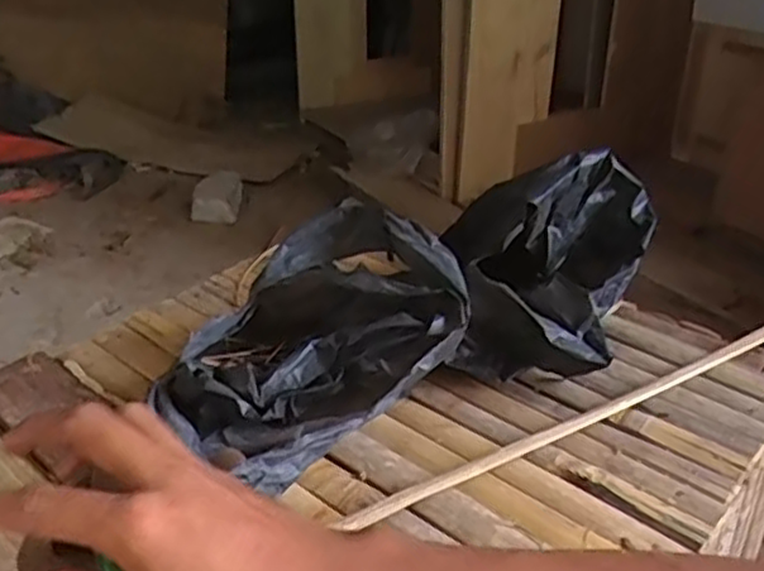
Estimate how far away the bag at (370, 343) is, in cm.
54.7
